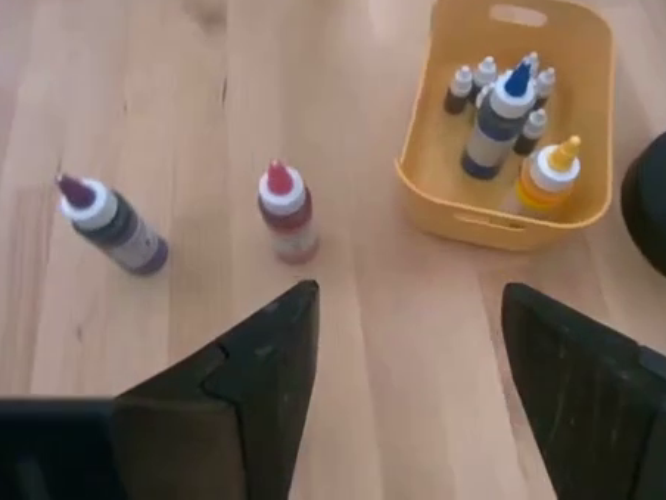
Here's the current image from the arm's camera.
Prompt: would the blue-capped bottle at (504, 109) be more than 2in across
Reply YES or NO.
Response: NO.

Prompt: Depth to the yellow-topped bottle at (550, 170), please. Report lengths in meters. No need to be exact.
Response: Approximately 0.30m.

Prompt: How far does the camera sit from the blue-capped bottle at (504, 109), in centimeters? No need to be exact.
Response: Approximately 32cm.

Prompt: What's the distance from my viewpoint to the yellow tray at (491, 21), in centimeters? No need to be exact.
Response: Approximately 41cm.

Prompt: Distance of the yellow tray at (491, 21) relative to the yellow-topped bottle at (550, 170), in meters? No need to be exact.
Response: Approximately 0.18m.

